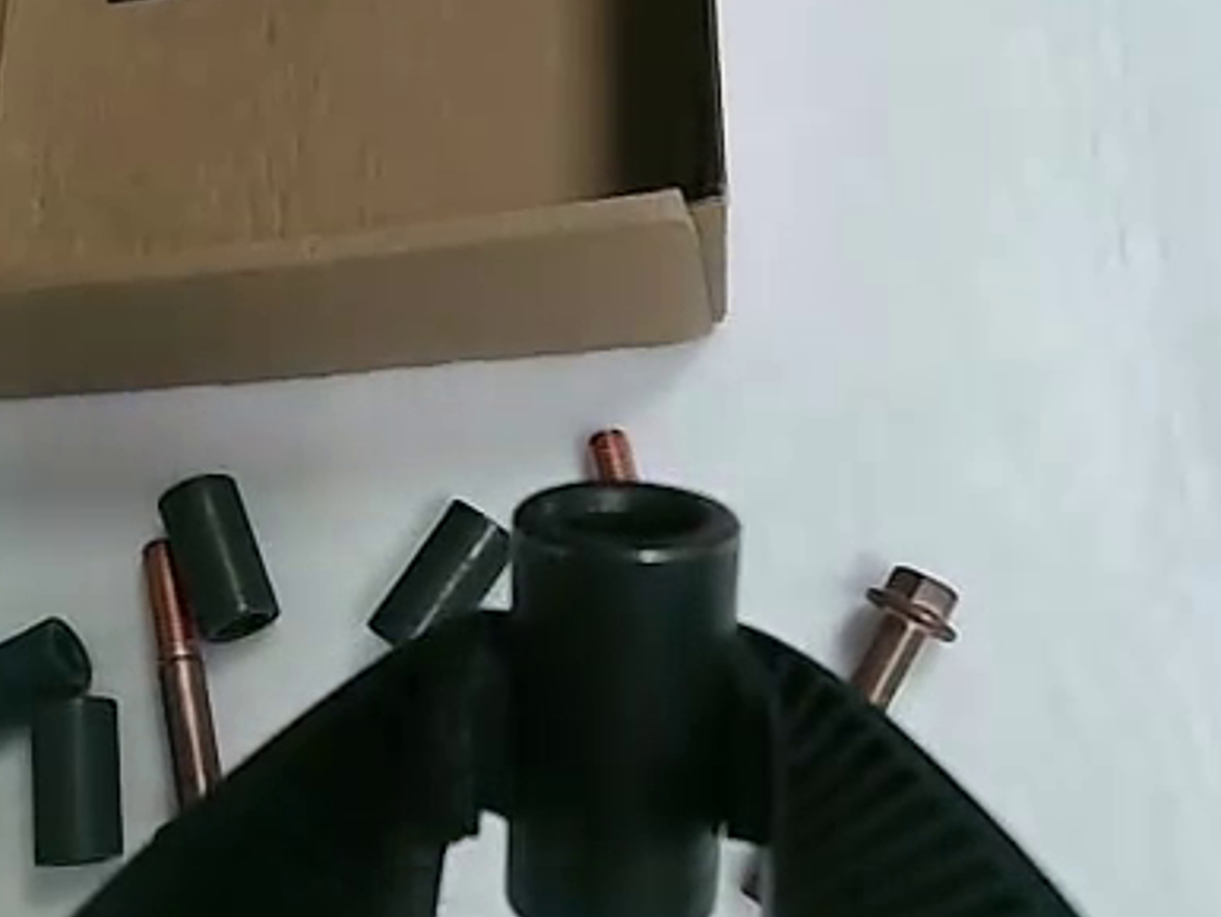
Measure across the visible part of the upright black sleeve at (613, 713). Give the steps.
Real size ≈ 2.0 cm
Opposite edges: (514, 710), (726, 717)
Apparent size = √((726 - 514)² + (717 - 710)²) = 212 px
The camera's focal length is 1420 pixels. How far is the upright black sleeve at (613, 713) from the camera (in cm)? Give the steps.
Distance = focal length × real size / apparent size = 1420 × 2.0 / 212 = 13.4 cm
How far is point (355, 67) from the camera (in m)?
0.347
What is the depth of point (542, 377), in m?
0.322
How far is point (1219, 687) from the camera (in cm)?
28.7
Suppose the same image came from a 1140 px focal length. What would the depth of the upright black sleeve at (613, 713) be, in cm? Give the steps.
Distance = focal length × real size / apparent size = 1140 × 2.0 / 212 = 10.8 cm
